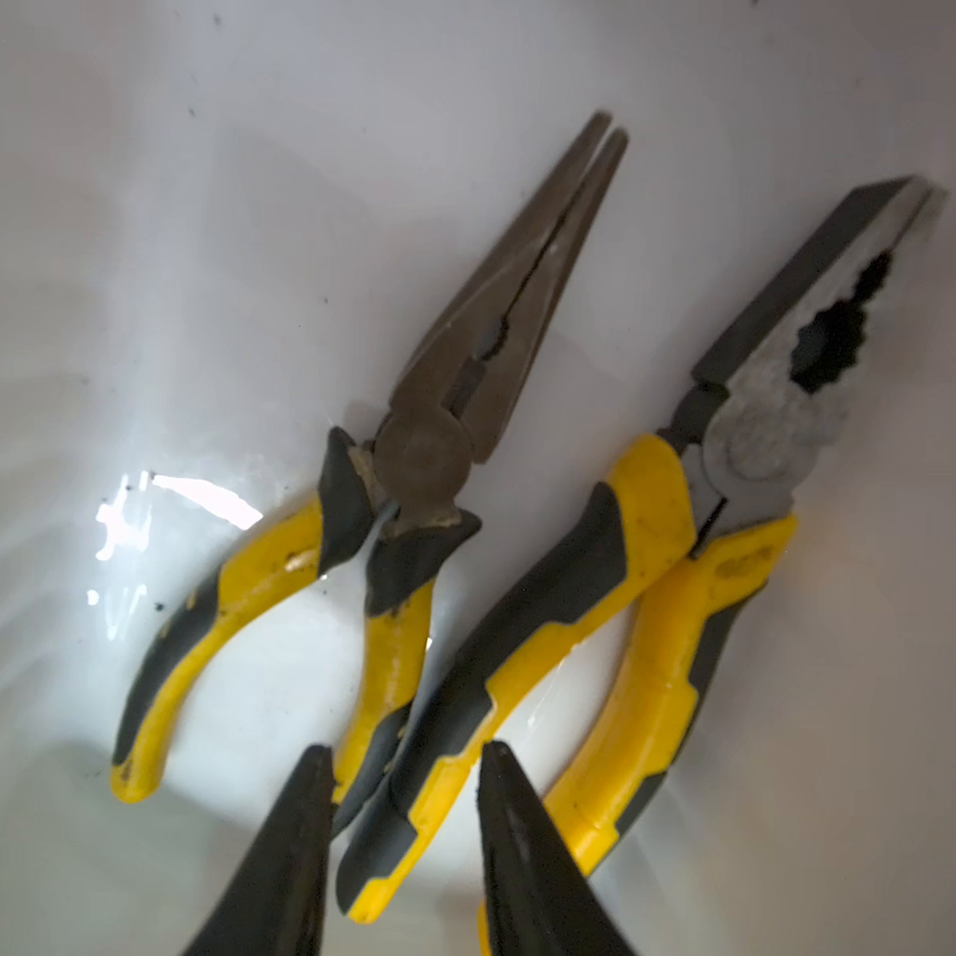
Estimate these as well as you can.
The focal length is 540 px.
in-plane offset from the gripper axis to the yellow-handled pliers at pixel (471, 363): Right: 0.009 m; up: 0.063 m.
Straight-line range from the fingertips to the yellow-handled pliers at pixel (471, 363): 0.069 m.
